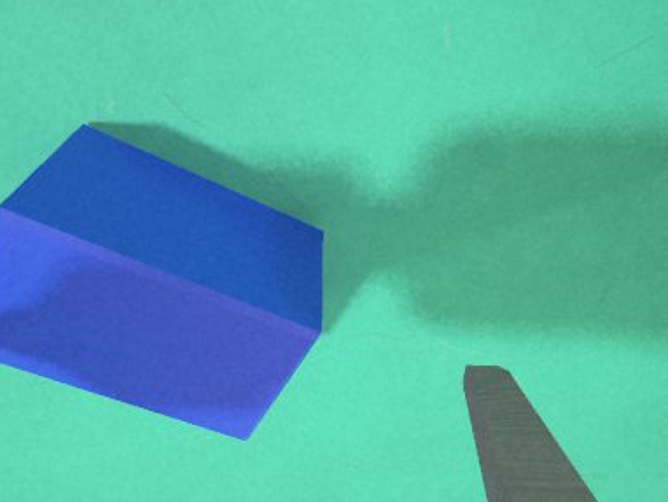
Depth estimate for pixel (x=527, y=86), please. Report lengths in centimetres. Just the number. 11.3
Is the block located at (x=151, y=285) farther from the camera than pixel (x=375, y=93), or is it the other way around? pixel (x=375, y=93)
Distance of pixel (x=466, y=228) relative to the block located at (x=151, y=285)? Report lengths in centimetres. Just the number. 7.7
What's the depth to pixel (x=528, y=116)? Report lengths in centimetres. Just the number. 11.7
